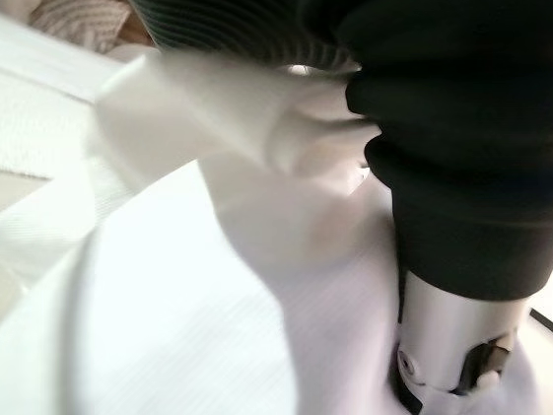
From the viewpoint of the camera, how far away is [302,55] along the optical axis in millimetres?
80

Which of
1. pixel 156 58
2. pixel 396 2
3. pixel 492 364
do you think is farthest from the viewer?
pixel 156 58

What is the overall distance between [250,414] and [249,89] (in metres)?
0.089

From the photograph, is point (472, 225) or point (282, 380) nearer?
point (472, 225)

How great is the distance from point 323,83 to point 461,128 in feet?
0.149

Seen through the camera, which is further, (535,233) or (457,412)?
(457,412)

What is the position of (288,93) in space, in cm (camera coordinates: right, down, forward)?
(0.3, -3.1, 8.6)

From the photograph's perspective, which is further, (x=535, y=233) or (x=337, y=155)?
(x=337, y=155)

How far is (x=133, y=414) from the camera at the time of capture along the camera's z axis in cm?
8.5

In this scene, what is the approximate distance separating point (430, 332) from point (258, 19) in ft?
0.271

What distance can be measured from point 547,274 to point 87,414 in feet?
0.402

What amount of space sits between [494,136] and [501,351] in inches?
2.10

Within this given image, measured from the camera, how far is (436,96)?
0.047 metres

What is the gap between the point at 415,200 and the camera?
0.061m

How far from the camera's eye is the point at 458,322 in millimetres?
67

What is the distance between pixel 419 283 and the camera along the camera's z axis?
7.0 cm

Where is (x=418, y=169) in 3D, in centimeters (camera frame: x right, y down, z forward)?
(2.6, -0.7, 5.7)

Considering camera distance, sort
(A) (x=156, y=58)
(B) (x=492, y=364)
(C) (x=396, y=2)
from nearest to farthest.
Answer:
(C) (x=396, y=2) → (B) (x=492, y=364) → (A) (x=156, y=58)

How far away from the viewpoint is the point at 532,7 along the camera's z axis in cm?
3.7

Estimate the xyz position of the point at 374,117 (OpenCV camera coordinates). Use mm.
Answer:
(21, -19, 66)

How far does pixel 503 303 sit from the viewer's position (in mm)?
62

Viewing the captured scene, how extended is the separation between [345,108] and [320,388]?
7.6 centimetres

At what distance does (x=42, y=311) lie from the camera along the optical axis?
10.6cm
